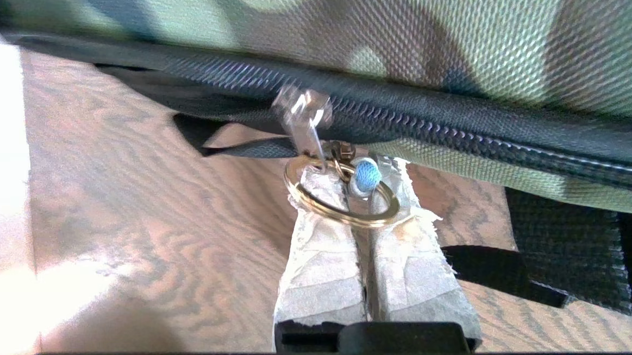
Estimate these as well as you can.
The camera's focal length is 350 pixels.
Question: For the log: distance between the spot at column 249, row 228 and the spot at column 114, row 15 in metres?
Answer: I'd say 0.239 metres.

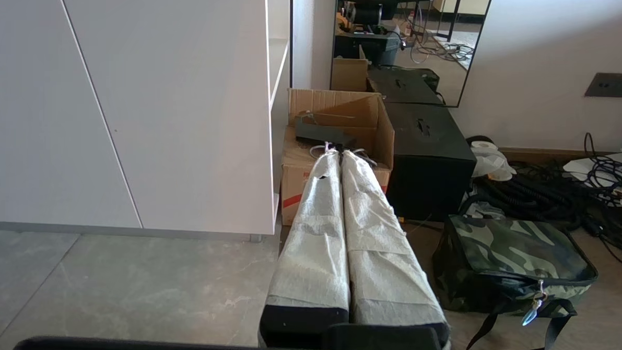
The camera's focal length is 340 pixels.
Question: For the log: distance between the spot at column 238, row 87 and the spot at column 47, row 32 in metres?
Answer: I'd say 0.350 metres.

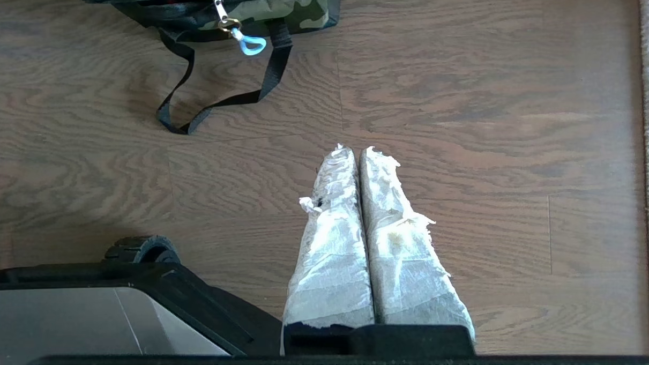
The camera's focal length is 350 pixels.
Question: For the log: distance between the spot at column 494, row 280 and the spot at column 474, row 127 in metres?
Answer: I'd say 0.247 metres.

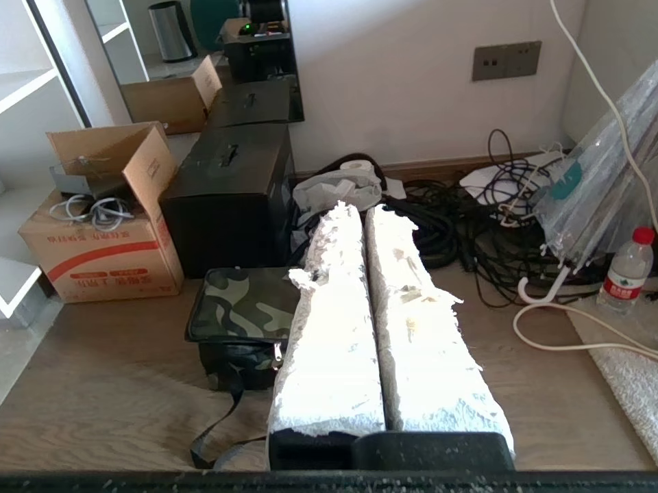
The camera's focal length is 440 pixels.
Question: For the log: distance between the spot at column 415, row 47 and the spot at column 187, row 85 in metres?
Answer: I'd say 0.679 metres.

